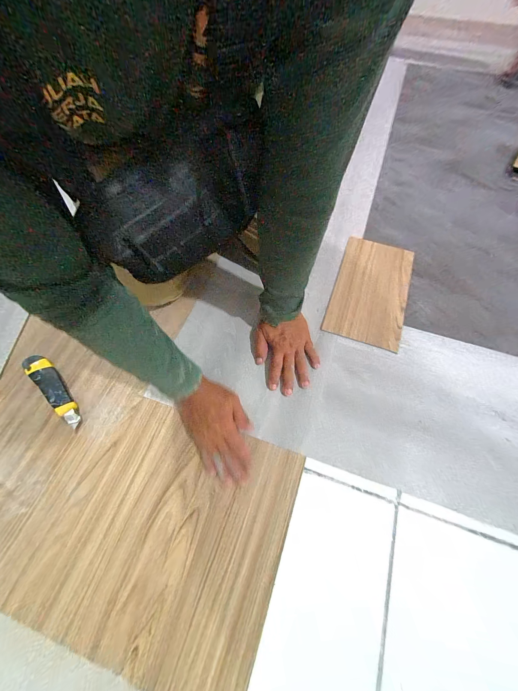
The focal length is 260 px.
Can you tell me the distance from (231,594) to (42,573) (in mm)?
265

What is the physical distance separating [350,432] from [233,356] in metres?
0.25

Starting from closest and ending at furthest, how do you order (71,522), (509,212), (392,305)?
(71,522) < (392,305) < (509,212)

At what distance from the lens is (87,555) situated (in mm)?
370

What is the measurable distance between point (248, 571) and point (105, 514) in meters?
0.23

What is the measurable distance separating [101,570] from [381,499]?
0.41m

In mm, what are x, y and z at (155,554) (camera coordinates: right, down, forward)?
(-148, 299, 370)

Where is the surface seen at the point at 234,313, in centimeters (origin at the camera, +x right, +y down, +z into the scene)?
(-5.3, -6.7, 54.6)

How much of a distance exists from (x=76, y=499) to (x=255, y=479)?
278 mm

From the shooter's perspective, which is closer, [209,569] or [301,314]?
[209,569]

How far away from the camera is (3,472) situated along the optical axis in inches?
16.35

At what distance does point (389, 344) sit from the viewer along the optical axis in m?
0.50

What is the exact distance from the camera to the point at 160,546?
0.37m

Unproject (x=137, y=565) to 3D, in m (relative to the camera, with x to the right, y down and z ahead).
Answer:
(-0.172, 0.311, 0.365)

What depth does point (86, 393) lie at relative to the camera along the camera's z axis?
471 millimetres

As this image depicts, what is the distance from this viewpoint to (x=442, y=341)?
0.50 metres

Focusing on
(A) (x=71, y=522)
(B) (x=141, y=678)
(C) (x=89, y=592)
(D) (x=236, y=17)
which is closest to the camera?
(D) (x=236, y=17)

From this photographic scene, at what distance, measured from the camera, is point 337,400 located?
46.9cm

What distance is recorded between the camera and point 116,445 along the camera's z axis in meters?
0.43

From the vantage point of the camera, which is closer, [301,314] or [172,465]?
[172,465]

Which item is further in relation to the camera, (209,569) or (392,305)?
(392,305)

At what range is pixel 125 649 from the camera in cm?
32.8

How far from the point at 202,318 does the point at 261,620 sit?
0.48 metres
